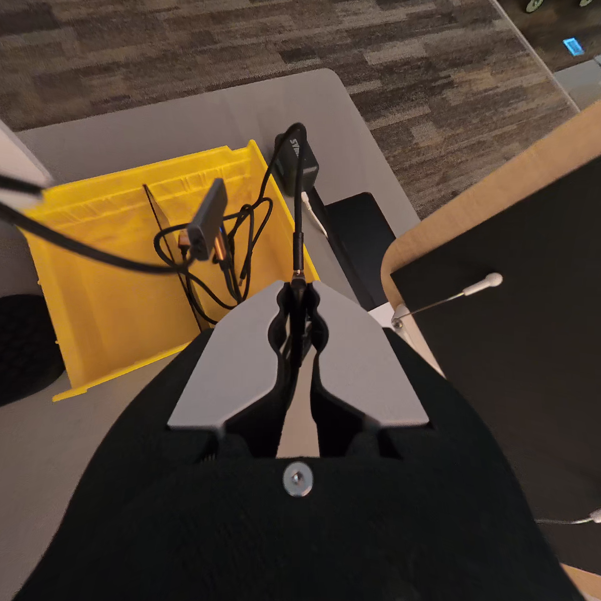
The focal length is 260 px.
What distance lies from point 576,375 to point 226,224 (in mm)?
417

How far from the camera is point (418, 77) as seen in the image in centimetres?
157.2

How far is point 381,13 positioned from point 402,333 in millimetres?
2382

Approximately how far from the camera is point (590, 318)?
0.540ft

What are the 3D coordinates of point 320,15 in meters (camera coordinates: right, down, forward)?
(0.123, -1.743, 1.563)

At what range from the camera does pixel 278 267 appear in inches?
15.76

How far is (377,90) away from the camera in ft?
4.908

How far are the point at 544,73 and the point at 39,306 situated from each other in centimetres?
295.2

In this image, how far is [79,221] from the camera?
0.321m

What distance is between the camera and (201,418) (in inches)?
2.58

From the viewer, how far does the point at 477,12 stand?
5.953ft

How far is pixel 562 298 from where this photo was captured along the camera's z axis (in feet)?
0.563

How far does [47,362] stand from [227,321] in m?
0.357

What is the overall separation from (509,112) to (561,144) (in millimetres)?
2182

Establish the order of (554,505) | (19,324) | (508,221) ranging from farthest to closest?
(19,324)
(554,505)
(508,221)

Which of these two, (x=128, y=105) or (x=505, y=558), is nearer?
(x=505, y=558)

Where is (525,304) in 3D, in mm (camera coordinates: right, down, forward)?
(164, 3, 188)

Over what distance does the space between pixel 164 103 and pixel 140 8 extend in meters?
1.657

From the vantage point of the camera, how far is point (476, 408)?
23.6cm

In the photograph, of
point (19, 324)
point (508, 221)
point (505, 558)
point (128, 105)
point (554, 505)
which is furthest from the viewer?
point (128, 105)

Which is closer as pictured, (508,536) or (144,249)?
(508,536)

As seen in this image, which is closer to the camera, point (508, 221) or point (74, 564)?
point (74, 564)

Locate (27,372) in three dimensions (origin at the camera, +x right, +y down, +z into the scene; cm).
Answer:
(-32.4, 8.5, 30.8)
